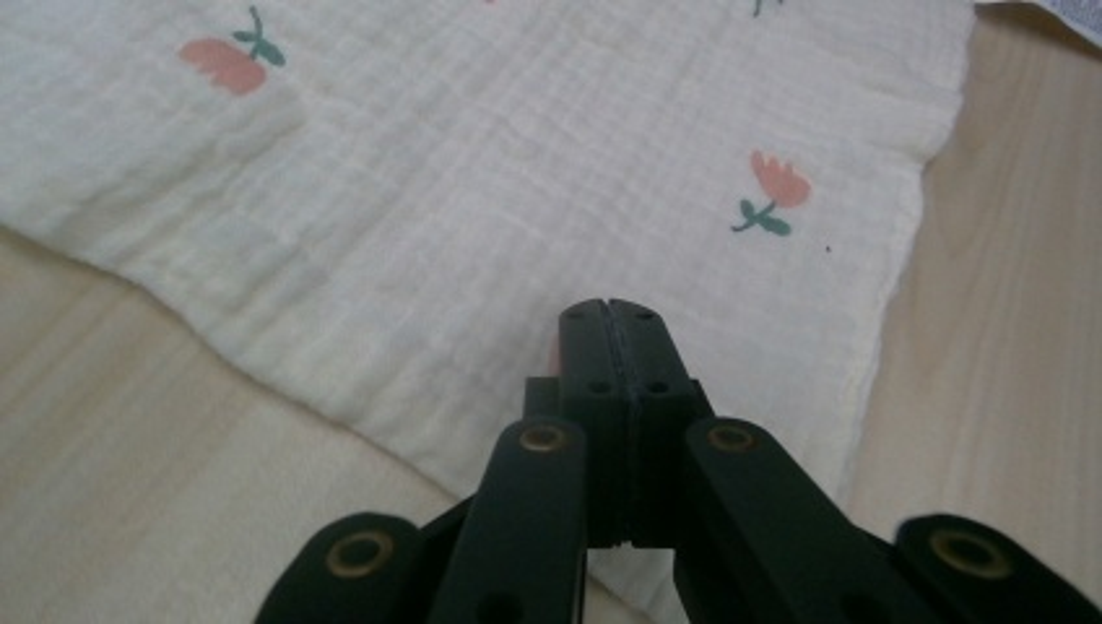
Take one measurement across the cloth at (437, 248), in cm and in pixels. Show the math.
True size ~ 19.3 cm
Edge pixels: (53, 248), (908, 248)
Apparent size = 908 - 53 = 855 px
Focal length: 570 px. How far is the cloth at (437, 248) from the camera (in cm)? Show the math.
Distance from the camera = focal length * true size / apparent size = 570 * 19.3 / 855 = 12.9 cm
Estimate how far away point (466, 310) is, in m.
0.116
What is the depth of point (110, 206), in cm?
10.9
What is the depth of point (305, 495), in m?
0.096
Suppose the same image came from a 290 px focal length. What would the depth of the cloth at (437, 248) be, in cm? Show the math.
Distance from the camera = focal length * true size / apparent size = 290 * 19.3 / 855 = 6.5 cm
